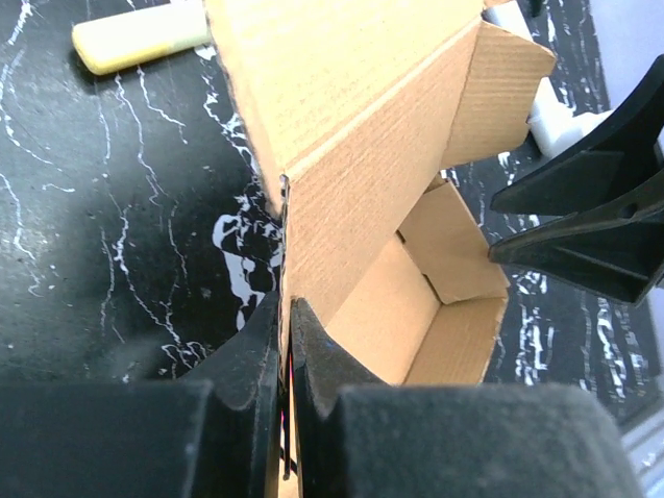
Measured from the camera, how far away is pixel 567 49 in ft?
1.757

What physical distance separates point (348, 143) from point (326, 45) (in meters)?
0.027

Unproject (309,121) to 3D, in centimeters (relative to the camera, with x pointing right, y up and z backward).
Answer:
(-0.6, 3.3, -11.5)

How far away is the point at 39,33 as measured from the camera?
0.671 feet

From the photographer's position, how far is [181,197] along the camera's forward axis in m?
0.237

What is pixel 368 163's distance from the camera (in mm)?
153

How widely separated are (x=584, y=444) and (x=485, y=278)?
28.6cm

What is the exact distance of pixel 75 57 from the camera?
0.213 meters

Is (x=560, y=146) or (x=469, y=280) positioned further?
(x=560, y=146)

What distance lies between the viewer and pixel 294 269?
133 millimetres

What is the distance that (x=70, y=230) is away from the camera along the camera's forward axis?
0.662 feet

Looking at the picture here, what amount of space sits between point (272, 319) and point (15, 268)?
141 millimetres

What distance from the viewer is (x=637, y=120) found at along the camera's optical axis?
0.253 m

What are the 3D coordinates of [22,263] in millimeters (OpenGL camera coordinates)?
(-138, -6, -188)

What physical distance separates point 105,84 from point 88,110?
0.018 metres

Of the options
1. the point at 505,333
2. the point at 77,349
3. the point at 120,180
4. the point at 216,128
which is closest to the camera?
the point at 77,349

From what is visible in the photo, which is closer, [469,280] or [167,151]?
[167,151]

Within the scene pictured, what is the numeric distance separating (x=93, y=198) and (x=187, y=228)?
0.049 meters

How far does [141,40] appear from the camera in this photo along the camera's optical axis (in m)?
0.219

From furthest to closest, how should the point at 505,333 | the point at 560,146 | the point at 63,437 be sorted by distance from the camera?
the point at 560,146 → the point at 505,333 → the point at 63,437

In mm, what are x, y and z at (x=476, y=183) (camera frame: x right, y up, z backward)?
(122, 55, -395)

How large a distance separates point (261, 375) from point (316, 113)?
0.069 metres
